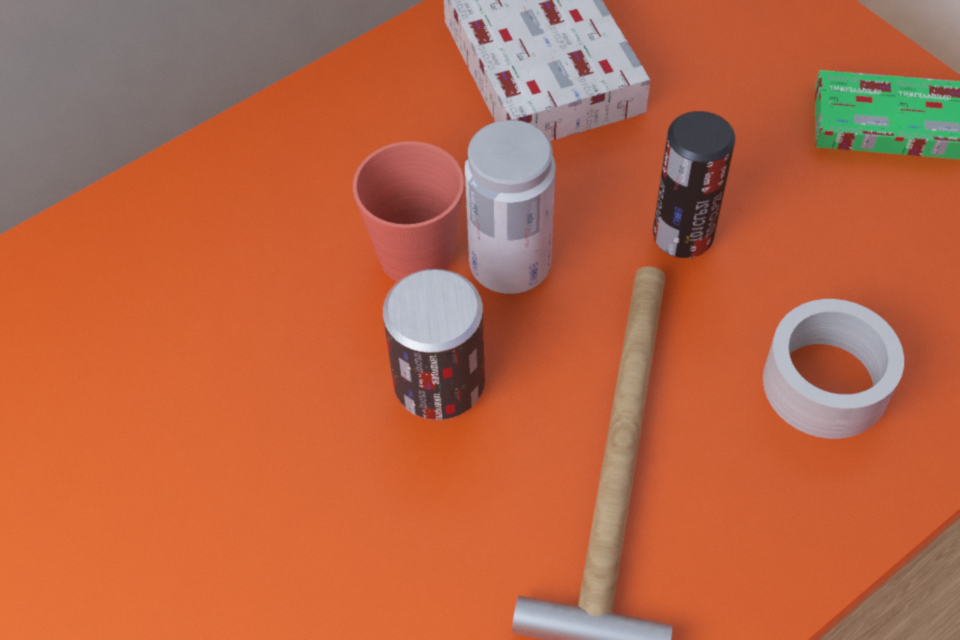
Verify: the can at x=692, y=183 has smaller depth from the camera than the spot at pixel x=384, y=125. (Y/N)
Y

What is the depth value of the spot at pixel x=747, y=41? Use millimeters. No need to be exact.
1239

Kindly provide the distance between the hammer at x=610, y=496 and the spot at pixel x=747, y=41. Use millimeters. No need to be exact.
522

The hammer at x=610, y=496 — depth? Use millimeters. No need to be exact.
947

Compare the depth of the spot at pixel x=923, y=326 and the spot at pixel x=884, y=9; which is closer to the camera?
spot at pixel x=923, y=326

